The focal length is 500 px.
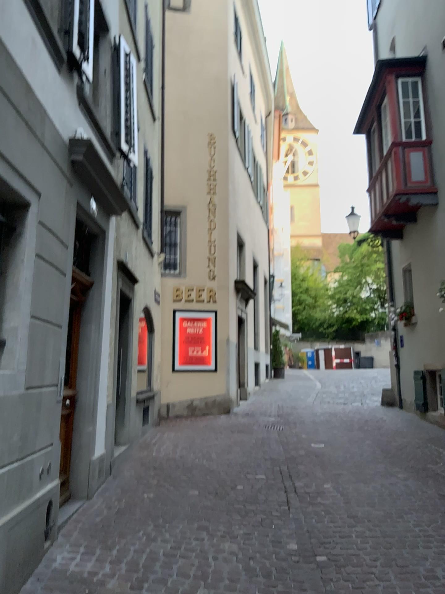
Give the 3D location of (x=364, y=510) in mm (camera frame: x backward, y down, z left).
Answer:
(-4484, 1932, -1263)

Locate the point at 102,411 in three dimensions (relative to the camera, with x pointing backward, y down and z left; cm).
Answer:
(-493, 114, 120)

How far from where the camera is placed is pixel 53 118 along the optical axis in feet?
11.2

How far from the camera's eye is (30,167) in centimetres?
296

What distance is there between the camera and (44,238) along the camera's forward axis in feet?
10.7

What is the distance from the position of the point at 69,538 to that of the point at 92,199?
2.72m

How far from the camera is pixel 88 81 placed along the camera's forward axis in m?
4.15

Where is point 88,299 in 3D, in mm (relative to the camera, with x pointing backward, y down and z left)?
(-4754, 38, 1290)

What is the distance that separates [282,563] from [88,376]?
237cm

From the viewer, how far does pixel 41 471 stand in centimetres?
335

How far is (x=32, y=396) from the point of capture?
312 centimetres

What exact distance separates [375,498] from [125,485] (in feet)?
7.91

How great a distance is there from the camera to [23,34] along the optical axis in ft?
9.34

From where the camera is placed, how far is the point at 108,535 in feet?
12.2

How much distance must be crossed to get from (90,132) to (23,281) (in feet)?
6.25

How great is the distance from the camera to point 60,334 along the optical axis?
3709 millimetres

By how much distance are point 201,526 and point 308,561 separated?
3.02 ft
